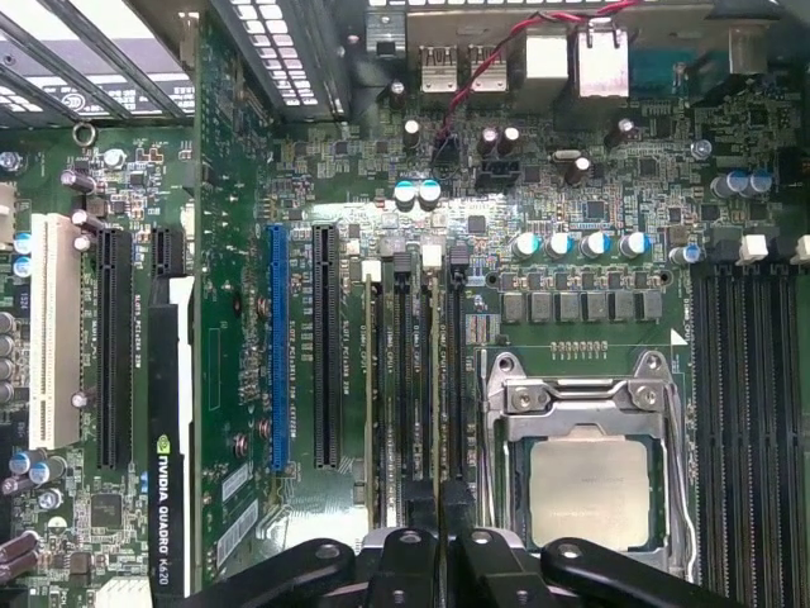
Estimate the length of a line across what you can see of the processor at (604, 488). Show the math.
Real size ~ 4.4 cm
Edges: (529, 488), (649, 488)
Size in pixels = 649 - 529 = 120 px
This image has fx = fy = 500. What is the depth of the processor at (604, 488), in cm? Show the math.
Depth = focal length * real size / size in pixels = 500 * 4.4 / 120 = 18.3 cm
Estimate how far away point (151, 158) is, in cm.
19.7
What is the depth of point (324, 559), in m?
0.101
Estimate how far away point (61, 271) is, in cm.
18.3
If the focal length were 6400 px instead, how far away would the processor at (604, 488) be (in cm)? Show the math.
Depth = focal length * real size / size in pixels = 6400 * 4.4 / 120 = 234.7 cm
